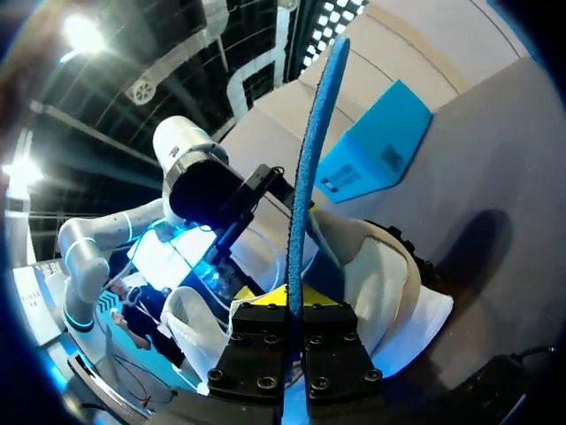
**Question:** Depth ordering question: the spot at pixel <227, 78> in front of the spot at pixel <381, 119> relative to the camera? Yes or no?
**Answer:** No.

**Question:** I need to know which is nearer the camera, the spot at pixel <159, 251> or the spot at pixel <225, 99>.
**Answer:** The spot at pixel <159, 251>.

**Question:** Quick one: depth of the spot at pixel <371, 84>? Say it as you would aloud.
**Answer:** One hundred seventy-two centimetres.

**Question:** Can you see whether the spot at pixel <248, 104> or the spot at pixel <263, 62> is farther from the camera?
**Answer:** The spot at pixel <248, 104>.

